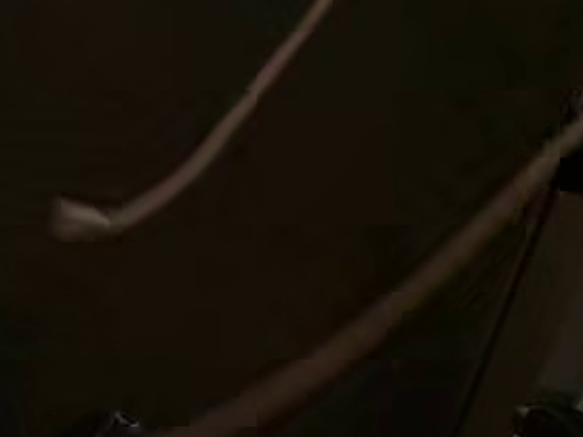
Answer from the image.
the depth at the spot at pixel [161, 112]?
0.557 m

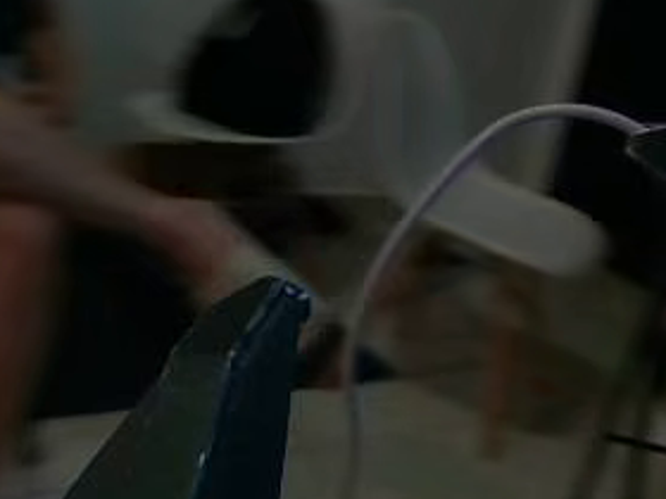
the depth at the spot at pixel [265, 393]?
0.093 m

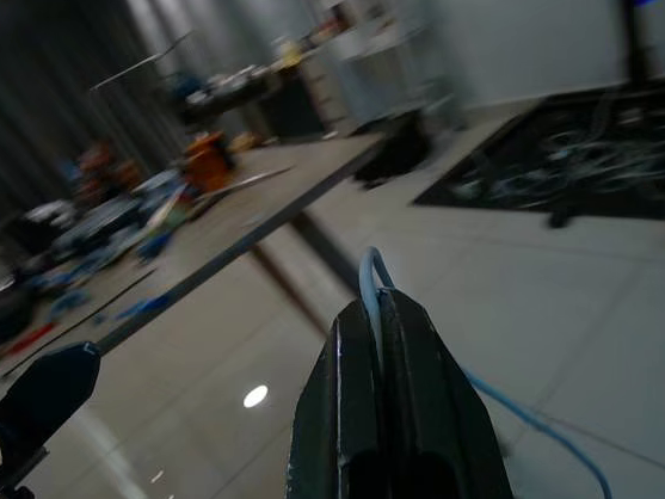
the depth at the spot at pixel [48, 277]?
0.971 m

